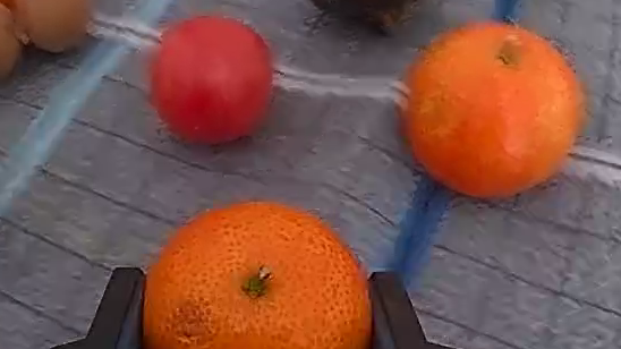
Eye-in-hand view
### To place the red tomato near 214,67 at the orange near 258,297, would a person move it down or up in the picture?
down

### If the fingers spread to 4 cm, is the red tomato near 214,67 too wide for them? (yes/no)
no

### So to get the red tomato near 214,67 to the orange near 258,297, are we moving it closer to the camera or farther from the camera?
closer

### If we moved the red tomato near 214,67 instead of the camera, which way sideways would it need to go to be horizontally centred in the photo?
right

